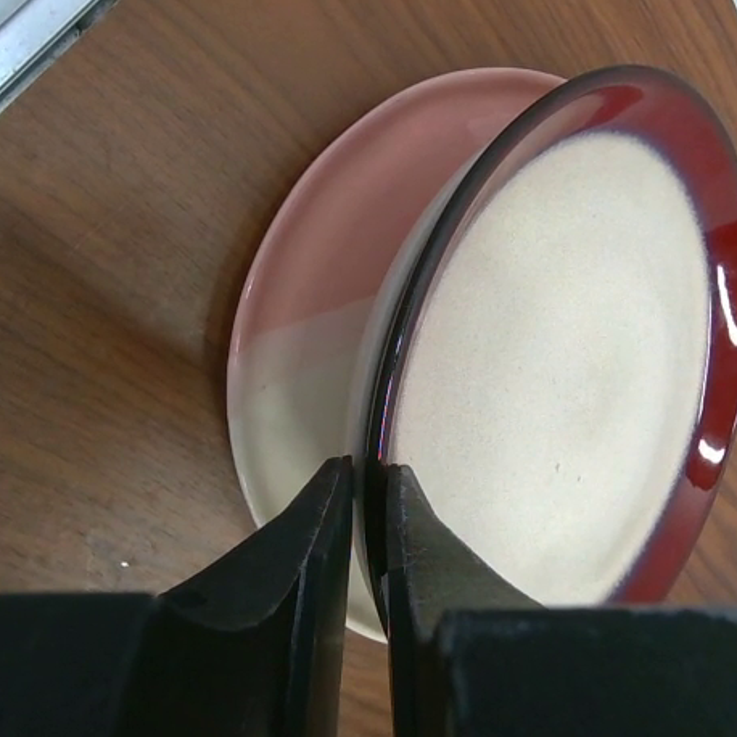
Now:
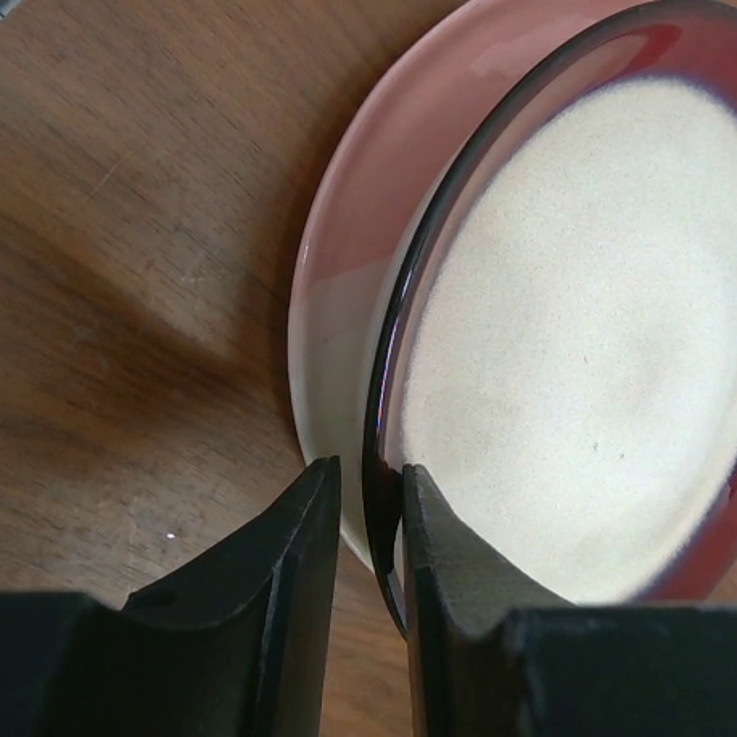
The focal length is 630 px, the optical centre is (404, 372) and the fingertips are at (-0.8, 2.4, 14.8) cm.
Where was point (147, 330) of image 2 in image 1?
[102, 383]
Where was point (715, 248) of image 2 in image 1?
[659, 292]
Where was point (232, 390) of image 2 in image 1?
[180, 433]
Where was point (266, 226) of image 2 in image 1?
[212, 291]
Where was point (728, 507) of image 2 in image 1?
[664, 537]
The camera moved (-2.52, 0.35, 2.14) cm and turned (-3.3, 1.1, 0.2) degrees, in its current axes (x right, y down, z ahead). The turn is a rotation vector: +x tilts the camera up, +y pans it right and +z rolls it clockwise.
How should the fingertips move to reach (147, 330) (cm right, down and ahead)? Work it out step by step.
Match in image 1: (102, 383)
Lens distortion: small
With the camera's turn undone = (102, 383) rotated by (3.3, -1.1, -0.2) degrees = (87, 348)
Shift in x = 87 − 147 = -60 px
Pixels from centre = 87 − 404 = -317 px
Depth = (focal length × move right − pixels from centre × move ahead) ÷ shift = (630 × (-2.52) − (-317) × 2.14) ÷ (-60) = (-1587.6 − (-678.38)) ÷ (-60) = -909.22 ÷ (-60) = 15.2 cm
Right of the camera = (x − centre x) × depth ÷ focal length = (147 − 404) × 15.2 ÷ 630 = -6.2 cm
Down from the camera = (y − centre y) × depth ÷ focal length = (330 − 372) × 15.2 ÷ 630 = -1.0 cm
Offset = (right, down, depth) − fingertips = (-6.2, -1.0, 15.2) − (-0.8, 2.4, 14.8) = (-5.4, -3.4, 0.4) cm
Between the fingers? no
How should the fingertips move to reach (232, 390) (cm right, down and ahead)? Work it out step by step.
Match in image 1: (180, 433)
Lens distortion: small
With the camera's turn undone = (180, 433) rotated by (3.3, -1.1, -0.2) degrees = (167, 398)
Shift in x = 167 − 232 = -65 px
Pixels from centre = 167 − 404 = -237 px
Depth = (focal length × move right − pixels from centre × move ahead) ÷ shift = (630 × (-2.52) − (-237) × 2.14) ÷ (-65) = (-1587.6 − (-507.18)) ÷ (-65) = -1080.42 ÷ (-65) = 16.6 cm
Right of the camera = (x − centre x) × depth ÷ focal length = (232 − 404) × 16.6 ÷ 630 = -4.5 cm
Down from the camera = (y − centre y) × depth ÷ focal length = (390 − 372) × 16.6 ÷ 630 = 0.5 cm
Offset = (right, down, depth) − fingertips = (-4.5, 0.5, 16.6) − (-0.8, 2.4, 14.8) = (-3.7, -1.9, 1.8) cm
Between the fingers? no
